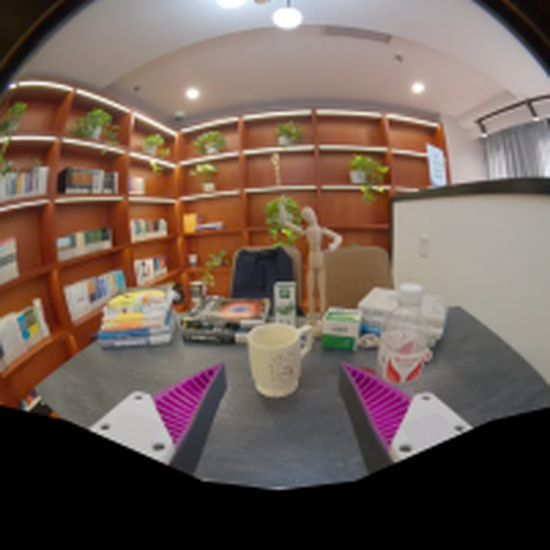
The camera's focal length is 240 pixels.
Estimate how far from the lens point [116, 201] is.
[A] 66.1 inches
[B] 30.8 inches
[A]
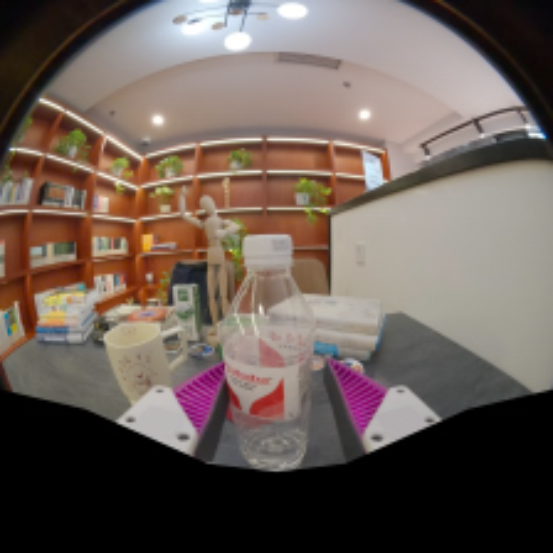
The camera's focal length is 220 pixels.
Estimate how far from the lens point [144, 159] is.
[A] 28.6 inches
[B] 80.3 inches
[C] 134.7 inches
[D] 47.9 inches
[B]
